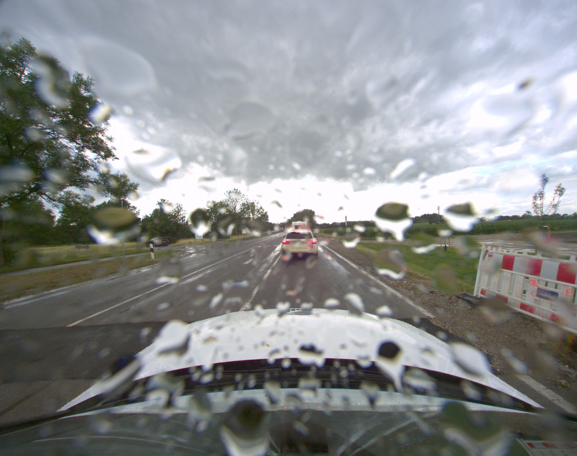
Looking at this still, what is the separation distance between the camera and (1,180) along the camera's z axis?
11688mm

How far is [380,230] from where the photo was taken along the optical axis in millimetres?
33786

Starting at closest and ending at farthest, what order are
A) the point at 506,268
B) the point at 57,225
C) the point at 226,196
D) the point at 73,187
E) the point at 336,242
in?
1. the point at 506,268
2. the point at 73,187
3. the point at 336,242
4. the point at 226,196
5. the point at 57,225

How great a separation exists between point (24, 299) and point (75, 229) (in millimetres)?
63757

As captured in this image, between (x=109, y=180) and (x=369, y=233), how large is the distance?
31.5 m

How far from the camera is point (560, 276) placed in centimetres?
300

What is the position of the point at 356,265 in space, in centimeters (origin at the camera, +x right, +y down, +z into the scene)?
(257, 153, 869)

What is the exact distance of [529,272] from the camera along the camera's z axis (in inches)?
135

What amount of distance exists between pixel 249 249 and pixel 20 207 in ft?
44.2

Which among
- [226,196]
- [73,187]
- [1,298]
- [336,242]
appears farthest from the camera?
[226,196]

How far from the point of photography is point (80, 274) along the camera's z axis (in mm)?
9283

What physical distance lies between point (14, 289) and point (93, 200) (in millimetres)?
15058

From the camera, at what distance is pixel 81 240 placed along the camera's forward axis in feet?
174

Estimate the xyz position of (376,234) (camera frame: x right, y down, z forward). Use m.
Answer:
(13.12, 1.13, 33.86)

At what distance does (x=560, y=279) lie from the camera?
117 inches

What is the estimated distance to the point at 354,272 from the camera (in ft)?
23.6

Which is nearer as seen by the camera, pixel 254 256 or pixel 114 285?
pixel 114 285

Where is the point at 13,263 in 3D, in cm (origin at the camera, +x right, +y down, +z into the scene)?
(-1632, 210, 1265)

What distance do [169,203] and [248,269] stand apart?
190ft

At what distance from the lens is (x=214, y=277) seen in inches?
273

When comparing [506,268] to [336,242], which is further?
[336,242]

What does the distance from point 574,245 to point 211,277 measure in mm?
25097

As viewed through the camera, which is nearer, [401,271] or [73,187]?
[401,271]
